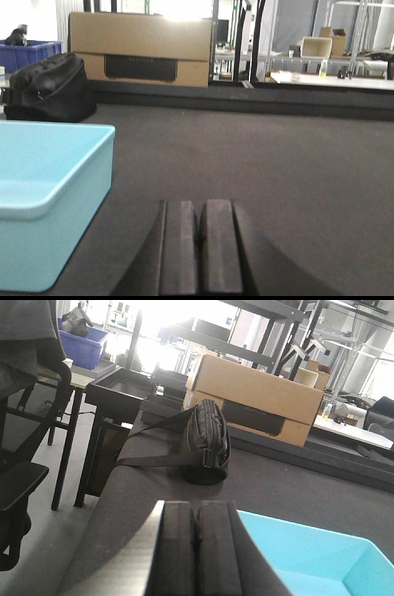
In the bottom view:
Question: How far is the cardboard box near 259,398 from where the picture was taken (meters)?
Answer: 1.169 m

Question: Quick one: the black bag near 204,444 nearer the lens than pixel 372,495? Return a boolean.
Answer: True

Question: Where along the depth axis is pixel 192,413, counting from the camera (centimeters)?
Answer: 95.5 cm

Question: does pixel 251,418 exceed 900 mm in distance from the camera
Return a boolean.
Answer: True

